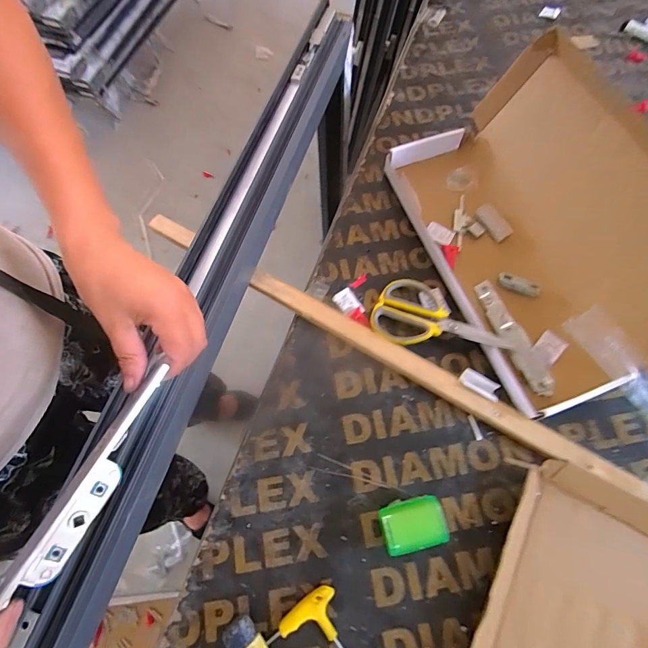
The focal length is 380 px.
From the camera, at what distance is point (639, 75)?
0.687 meters

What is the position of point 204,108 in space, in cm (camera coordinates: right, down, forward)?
(-56.0, -100.8, 176.2)

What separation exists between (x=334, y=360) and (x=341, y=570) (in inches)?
8.87

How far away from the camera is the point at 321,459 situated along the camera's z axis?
0.430m

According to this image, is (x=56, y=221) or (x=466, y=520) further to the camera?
(x=466, y=520)

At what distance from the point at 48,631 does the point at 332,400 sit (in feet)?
1.063

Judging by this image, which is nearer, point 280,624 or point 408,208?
point 280,624

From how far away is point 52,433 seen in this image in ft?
1.421

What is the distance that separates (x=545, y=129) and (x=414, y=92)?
0.246 metres

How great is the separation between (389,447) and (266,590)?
194 millimetres

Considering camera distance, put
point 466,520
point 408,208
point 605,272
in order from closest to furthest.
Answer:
point 466,520
point 605,272
point 408,208

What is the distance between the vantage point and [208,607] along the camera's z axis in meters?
0.381

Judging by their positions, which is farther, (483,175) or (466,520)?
(483,175)

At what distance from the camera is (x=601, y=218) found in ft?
1.491

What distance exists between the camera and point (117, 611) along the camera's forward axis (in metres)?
1.086

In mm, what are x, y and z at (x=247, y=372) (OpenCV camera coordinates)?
(-272, 174, 1340)

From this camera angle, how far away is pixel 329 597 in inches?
14.66

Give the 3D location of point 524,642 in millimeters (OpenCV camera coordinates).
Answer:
(204, 323, 382)

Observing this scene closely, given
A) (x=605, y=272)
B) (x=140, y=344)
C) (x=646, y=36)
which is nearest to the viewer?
(x=140, y=344)

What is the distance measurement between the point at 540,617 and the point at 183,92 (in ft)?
7.214

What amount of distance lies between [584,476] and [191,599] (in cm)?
42.7

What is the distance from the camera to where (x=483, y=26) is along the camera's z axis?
0.720 meters

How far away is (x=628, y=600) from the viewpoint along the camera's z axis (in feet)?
1.273
